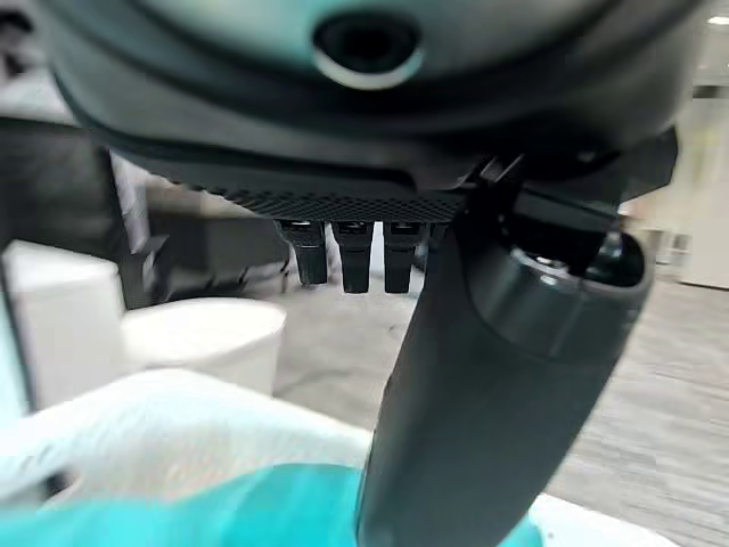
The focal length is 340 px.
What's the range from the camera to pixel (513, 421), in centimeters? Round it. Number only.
7
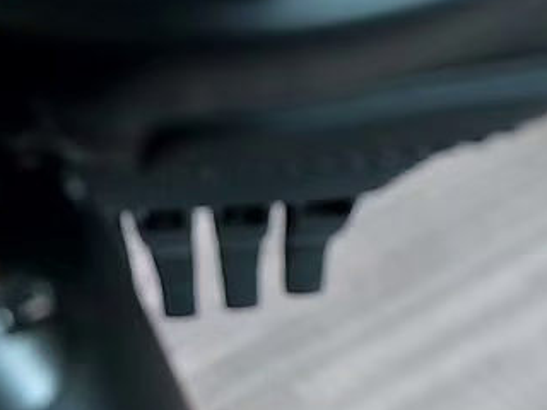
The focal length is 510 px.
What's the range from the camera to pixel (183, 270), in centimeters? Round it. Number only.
12
